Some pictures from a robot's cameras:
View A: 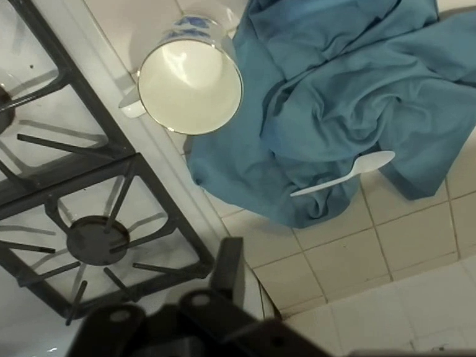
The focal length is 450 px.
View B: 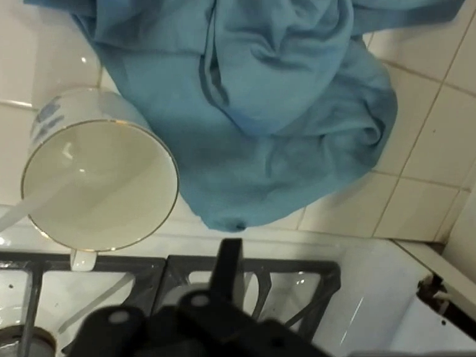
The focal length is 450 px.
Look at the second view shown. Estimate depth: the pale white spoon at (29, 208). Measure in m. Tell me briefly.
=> Looks like 0.271 metres.
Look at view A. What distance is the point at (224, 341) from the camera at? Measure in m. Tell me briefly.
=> I'd estimate 0.094 metres.
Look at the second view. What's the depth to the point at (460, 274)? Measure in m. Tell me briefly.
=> I'd say 0.524 metres.
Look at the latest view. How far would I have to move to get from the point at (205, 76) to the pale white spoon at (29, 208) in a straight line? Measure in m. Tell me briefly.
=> It's about 0.158 metres.
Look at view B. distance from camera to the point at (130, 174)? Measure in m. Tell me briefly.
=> Maybe 0.302 metres.
